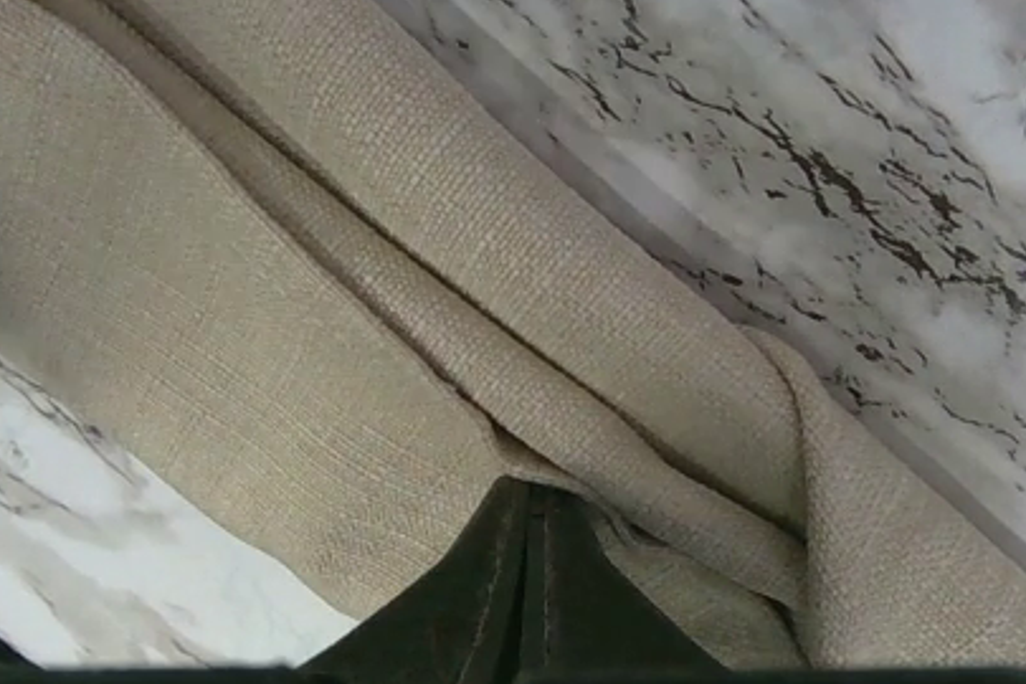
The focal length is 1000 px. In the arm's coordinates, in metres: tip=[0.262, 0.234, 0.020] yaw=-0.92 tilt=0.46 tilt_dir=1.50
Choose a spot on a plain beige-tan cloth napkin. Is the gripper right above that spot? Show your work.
Plain beige-tan cloth napkin: pixel (72, 84)
Going straight down, the gripper lands at: (558, 463)
Offset right in the picture ≈ -0.057 m
Offset up in the picture ≈ 0.061 m
Picture right, in the arm's axes = (cos(yaw), sin(yaw)) = (cos(-0.92), sin(-0.92)) = (0.606, -0.796)
Picture up, in the arm's axes = (-sin(yaw), cos(yaw)) = (0.796, 0.606)
Move = offset right × picture right + offset up × picture up = -0.057 × (0.606, -0.796) + 0.061 × (0.796, 0.606) = (0.014, 0.082) m
New position = tip + move = (0.262, 0.234) + (0.014, 0.082) = (0.276, 0.316) m
Distance to move = √(0.014² + 0.082²) = 0.083 m
Lined up (within 0.02 m)? 0.083 ≥ 0.02, so no
